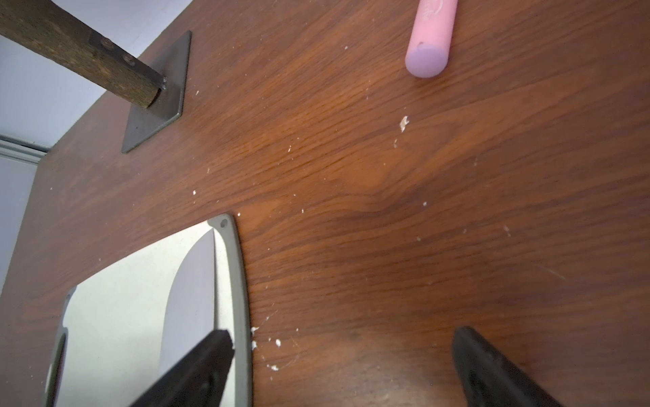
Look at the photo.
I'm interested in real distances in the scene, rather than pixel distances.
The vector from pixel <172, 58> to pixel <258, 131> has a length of 267 mm.
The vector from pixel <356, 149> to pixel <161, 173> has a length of 272 mm.
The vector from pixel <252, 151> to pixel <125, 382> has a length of 247 mm.
